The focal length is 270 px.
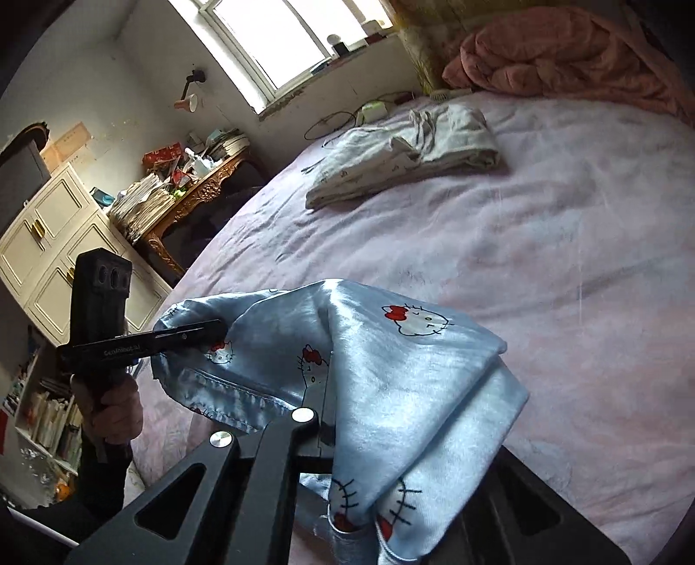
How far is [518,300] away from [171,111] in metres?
2.231

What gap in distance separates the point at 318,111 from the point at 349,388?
1463 mm

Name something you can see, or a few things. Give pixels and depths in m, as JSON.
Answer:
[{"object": "cluttered desk", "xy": [183, 187], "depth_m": 1.164}, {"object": "pants", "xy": [391, 361], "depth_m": 0.095}]

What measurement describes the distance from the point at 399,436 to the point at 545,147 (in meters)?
0.449

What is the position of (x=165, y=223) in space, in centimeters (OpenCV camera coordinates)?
(-87.9, -34.2, 104.3)

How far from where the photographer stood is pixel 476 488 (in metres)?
0.051

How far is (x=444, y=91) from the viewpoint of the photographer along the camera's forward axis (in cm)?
71.6

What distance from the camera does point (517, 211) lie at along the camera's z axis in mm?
230

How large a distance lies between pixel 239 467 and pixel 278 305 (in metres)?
0.122

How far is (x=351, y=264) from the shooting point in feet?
1.011

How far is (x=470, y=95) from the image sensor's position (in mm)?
639

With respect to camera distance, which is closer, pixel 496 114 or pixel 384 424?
pixel 384 424

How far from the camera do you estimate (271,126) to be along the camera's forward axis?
4.267ft

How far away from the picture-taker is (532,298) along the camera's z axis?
0.542 feet

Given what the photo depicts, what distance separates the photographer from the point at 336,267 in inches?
12.63

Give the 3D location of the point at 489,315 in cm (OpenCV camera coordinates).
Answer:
(10.4, 1.6, 17.6)

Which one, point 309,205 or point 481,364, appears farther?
point 309,205

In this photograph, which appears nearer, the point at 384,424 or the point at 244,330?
the point at 384,424
